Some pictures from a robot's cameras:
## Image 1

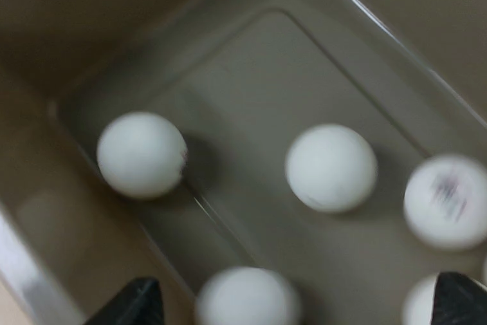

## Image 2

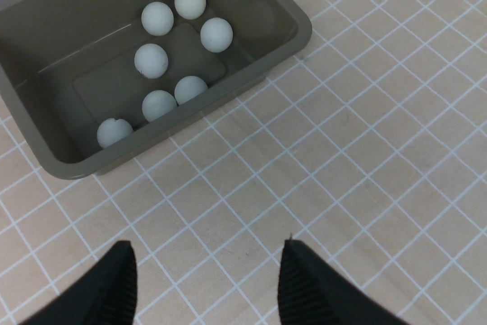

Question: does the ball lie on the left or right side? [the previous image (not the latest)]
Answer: right

